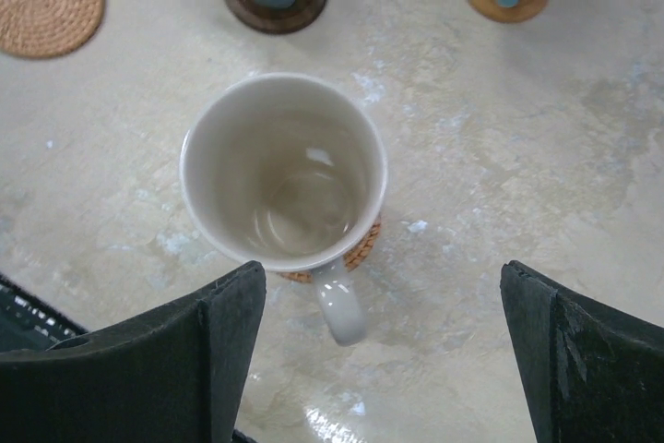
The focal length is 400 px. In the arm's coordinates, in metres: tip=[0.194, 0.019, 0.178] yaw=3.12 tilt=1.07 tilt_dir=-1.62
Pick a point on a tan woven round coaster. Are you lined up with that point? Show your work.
Tan woven round coaster: pixel (39, 28)
Spot straight below the gripper: (372, 285)
Gap right in the image ~ -0.267 m
Gap up in the image ~ 0.199 m
Image right, in the arm's axes = (cos(yaw), sin(yaw)) = (cos(3.12), sin(3.12)) = (-1.000, 0.022)
Image up, in the arm's axes = (-sin(yaw), cos(yaw)) = (-0.022, -1.000)
Move = gap right * image right + gap up * image up = -0.267 * (-1.000, 0.022) + 0.199 * (-0.022, -1.000) = (0.263, -0.205) m
Goal = tip + move = (0.194, 0.019) + (0.263, -0.205) = (0.457, -0.186) m
Length of the move = sqrt(0.263**2 + (-0.205)**2) = 0.333 m
Lined up (within 0.02 m)? 0.333 >= 0.02, so no
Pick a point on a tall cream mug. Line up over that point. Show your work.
Tall cream mug: pixel (283, 161)
Spot straight below the gripper: (372, 285)
Gap right in the image ~ -0.064 m
Gap up in the image ~ 0.082 m
Image right, in the arm's axes = (cos(yaw), sin(yaw)) = (cos(3.12), sin(3.12)) = (-1.000, 0.022)
Image up, in the arm's axes = (-sin(yaw), cos(yaw)) = (-0.022, -1.000)
Move = gap right * image right + gap up * image up = -0.064 * (-1.000, 0.022) + 0.082 * (-0.022, -1.000) = (0.062, -0.083) m
Goal = tip + move = (0.194, 0.019) + (0.062, -0.083) = (0.256, -0.064) m
Length of the move = sqrt(0.062**2 + (-0.083)**2) = 0.104 m
Already lined up (within 0.02 m)? 0.104 >= 0.02, so no
